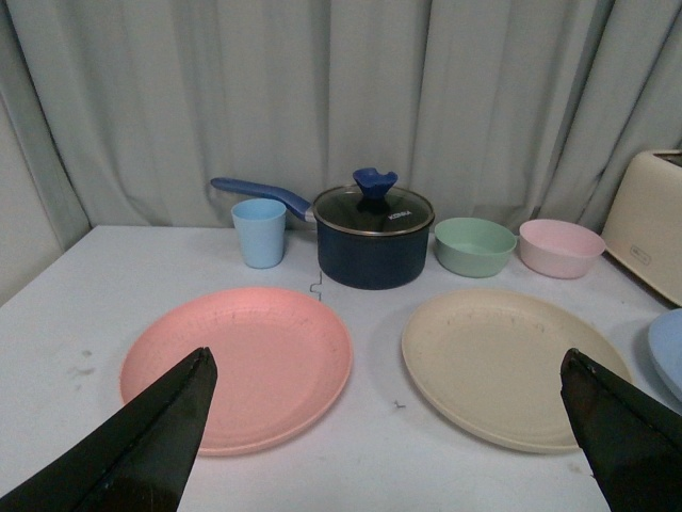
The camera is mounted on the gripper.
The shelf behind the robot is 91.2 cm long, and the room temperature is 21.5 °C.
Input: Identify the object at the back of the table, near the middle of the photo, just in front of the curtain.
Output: It is a dark blue cooking pot with a glass lid and a long handle.
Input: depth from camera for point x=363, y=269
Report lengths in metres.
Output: 0.561 m.
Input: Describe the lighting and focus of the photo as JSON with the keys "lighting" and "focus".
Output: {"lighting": "bright and even", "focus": "sharp"}
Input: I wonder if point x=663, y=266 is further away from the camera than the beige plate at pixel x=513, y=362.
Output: Yes.
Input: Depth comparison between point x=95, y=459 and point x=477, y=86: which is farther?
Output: Point x=477, y=86.
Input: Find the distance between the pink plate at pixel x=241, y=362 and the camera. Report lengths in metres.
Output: 0.451 m.
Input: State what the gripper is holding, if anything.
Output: Nothing, it is empty.
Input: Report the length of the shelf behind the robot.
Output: The shelf behind the robot is 91.2 cm long.
